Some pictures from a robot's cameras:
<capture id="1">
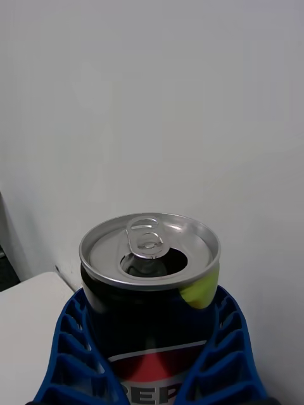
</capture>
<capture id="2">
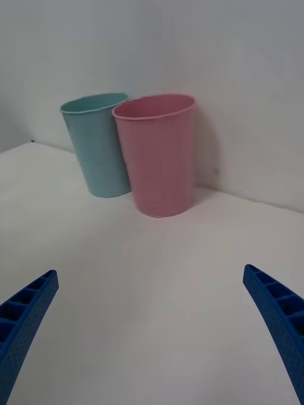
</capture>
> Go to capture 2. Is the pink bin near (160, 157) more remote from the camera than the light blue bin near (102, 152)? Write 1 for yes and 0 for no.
0
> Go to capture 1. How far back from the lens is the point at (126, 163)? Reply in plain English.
The camera is 302 millimetres from the point at (126, 163).
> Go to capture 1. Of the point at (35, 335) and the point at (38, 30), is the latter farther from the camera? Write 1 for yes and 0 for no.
0
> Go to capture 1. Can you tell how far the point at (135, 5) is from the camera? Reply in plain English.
The point at (135, 5) sits about 221 millimetres away.
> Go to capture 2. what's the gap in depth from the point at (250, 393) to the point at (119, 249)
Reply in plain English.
Roughly 212 millimetres farther from the camera.
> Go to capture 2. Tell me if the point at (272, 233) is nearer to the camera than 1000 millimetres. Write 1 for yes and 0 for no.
1
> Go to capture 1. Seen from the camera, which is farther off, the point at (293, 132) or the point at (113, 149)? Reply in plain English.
The farther one is the point at (113, 149).
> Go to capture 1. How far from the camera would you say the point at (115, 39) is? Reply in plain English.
The camera is 254 millimetres from the point at (115, 39).
